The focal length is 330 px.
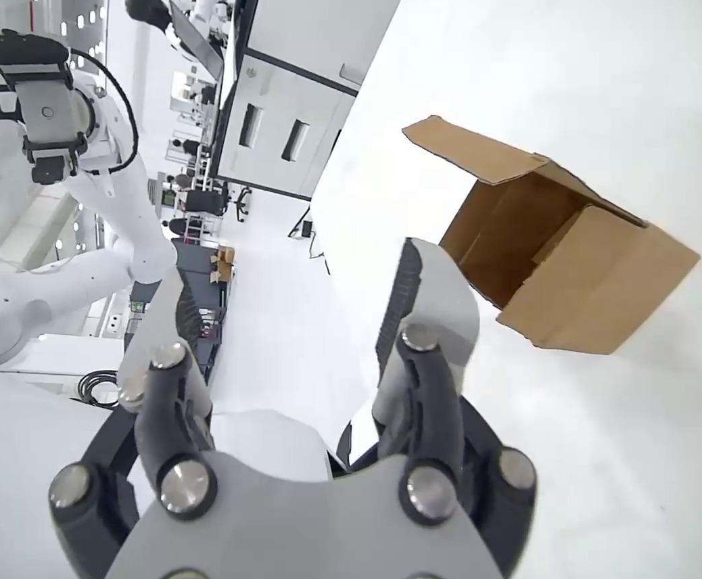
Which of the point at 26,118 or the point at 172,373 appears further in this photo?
the point at 26,118

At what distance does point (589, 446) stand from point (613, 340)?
0.247 ft

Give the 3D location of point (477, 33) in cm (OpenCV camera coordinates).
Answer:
(14.7, -29.5, 35.6)

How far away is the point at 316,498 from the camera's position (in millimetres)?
59

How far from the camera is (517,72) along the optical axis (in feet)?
1.011

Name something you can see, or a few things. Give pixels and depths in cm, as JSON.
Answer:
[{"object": "carton", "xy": [572, 260], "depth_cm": 15.6}]

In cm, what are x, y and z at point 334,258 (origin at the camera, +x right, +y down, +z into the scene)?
(-3.4, -5.5, 59.1)

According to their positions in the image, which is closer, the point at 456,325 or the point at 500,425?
the point at 456,325

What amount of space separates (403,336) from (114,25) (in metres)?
6.992

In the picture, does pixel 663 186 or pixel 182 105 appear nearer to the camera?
pixel 663 186

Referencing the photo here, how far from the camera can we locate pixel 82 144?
0.256 m

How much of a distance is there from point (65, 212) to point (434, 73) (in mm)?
6513

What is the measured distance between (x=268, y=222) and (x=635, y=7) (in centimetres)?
353.4

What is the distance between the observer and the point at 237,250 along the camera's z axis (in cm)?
476.4

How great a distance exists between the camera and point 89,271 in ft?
1.612

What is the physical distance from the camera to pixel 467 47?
36.7 centimetres

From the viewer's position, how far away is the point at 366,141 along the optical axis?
544 millimetres

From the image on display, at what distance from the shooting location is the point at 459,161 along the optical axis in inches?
4.99
